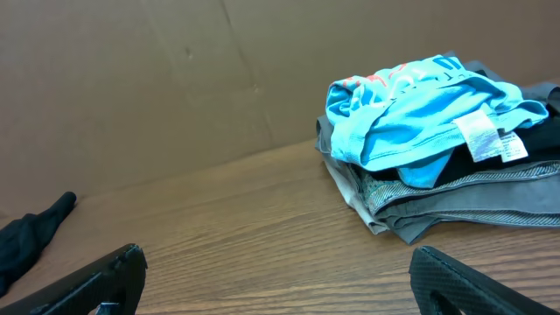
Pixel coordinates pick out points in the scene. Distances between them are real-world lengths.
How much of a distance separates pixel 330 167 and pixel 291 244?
5.98 inches

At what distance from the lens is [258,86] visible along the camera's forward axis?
59.2cm

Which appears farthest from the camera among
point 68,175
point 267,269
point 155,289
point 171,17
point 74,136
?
point 68,175

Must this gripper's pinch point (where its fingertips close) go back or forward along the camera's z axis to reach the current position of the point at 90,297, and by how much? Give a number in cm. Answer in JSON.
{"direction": "back", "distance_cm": 2.7}

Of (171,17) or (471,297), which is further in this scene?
(171,17)

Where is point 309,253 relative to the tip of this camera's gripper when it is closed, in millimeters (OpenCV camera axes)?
(38, 82, 246)

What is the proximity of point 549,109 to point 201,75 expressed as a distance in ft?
1.798

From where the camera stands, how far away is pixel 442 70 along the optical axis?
1.157 ft

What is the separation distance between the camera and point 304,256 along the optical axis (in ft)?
1.108

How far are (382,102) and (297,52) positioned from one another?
0.281 metres

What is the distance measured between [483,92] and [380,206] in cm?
16.1

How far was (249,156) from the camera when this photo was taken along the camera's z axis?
66.1cm

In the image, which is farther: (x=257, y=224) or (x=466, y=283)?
(x=257, y=224)

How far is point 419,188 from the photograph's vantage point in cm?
30.3

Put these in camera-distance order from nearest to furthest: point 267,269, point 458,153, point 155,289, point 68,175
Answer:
point 458,153, point 267,269, point 155,289, point 68,175

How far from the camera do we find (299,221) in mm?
398

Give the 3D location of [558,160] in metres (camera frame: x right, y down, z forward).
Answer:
(0.285, 0.004, 0.286)

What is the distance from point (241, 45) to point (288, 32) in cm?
9.3

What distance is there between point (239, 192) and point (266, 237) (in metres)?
0.149

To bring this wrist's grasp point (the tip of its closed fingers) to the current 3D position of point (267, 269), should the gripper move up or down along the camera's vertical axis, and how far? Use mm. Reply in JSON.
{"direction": "down", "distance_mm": 100}

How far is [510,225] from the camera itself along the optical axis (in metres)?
0.287

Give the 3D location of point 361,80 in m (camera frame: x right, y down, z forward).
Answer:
(0.112, -0.100, 0.378)

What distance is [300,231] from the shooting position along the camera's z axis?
14.98 inches

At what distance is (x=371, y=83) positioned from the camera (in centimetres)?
37.4

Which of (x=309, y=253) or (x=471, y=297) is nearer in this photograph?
(x=471, y=297)

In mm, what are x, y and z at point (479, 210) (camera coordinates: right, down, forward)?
(206, 55, 287)

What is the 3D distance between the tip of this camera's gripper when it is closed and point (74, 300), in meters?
0.055
